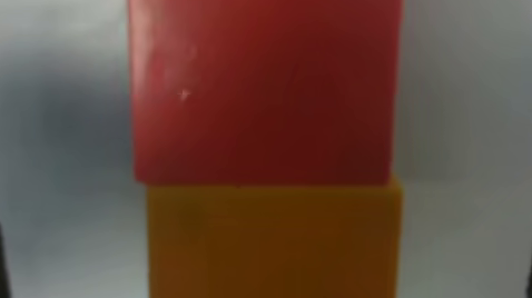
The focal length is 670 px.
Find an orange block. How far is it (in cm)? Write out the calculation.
Position in the image: (272, 260)
Edge pixels: (149, 268), (397, 261)
Size in pixels = √((397 - 149)² + (268 - 261)²) = 248 px
True size ≈ 3.7 cm
Depth = focal length · true size / size in pixels = 670 · 3.7 / 248 = 10.0 cm
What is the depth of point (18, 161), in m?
0.134
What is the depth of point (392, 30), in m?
0.092
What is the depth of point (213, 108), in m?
0.093
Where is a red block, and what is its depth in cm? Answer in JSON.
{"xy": [264, 48], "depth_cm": 9.2}
